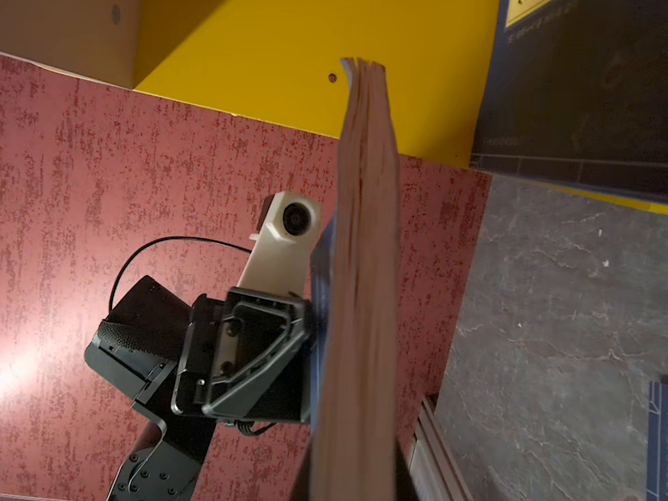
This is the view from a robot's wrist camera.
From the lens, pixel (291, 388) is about 9 inches away.
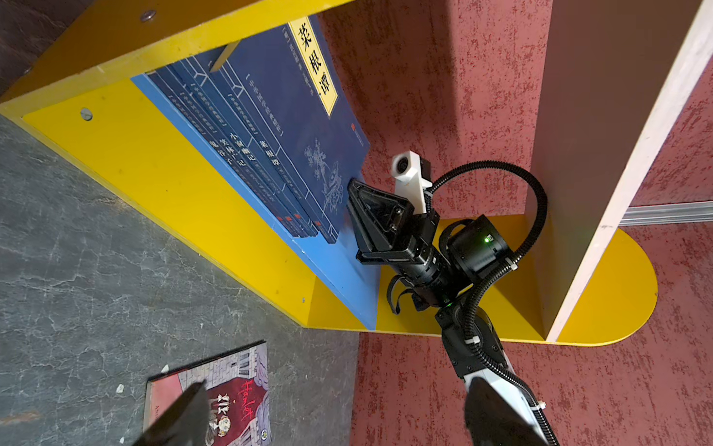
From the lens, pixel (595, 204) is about 10 inches away.
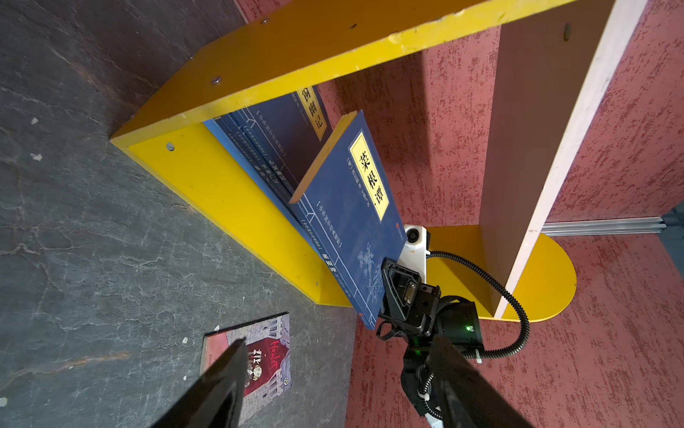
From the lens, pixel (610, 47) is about 5 inches away.
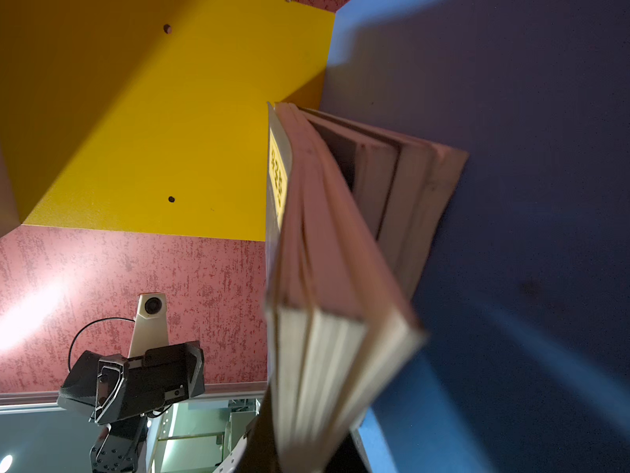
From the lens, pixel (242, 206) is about 11 inches away.
